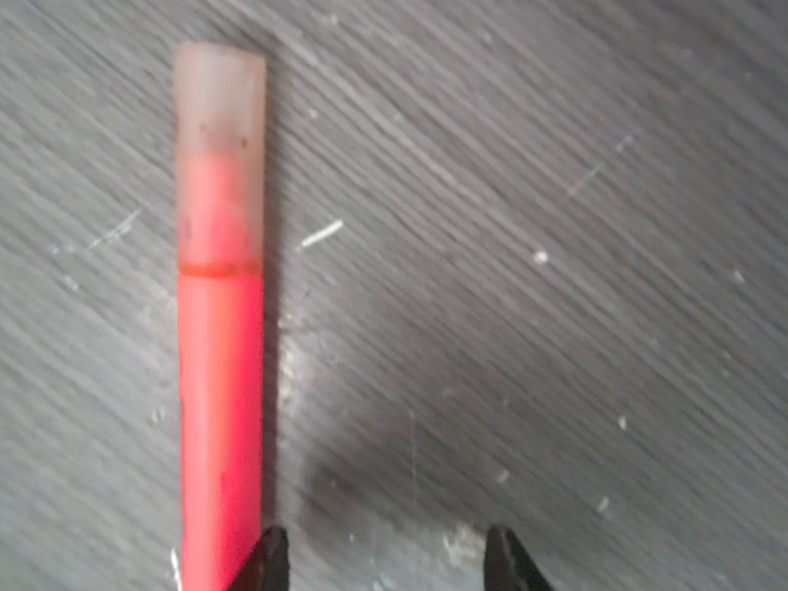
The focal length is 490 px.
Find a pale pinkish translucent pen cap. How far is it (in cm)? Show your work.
Position in the image: (220, 75)
Opposite edges: (176, 159), (263, 159)
Span in the image = 263 - 176 = 87 px
Real span ≈ 1.4 cm
Distance from the camera = focal length * real span / span in the image = 490 * 1.4 / 87 = 7.9 cm
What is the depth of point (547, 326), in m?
0.096
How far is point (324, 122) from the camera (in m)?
0.092
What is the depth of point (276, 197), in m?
0.095
